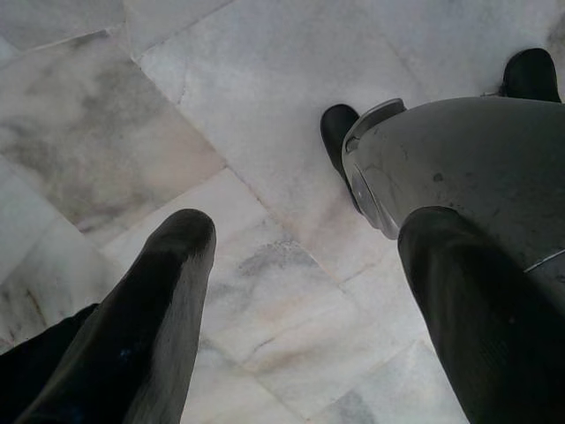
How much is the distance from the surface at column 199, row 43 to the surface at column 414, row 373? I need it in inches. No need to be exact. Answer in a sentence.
The surface at column 414, row 373 lies at a distance from the surface at column 199, row 43 of about 28 in.
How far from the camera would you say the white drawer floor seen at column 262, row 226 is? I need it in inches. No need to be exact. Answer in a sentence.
I can't see the white drawer floor here.
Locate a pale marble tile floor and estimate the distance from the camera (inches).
column 265, row 106, 22 in
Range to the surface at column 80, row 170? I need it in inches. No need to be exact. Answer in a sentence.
From the viewpoint of this photo, the surface at column 80, row 170 is 24 in away.
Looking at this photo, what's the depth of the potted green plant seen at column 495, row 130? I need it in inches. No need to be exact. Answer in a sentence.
I don't see a potted green plant.
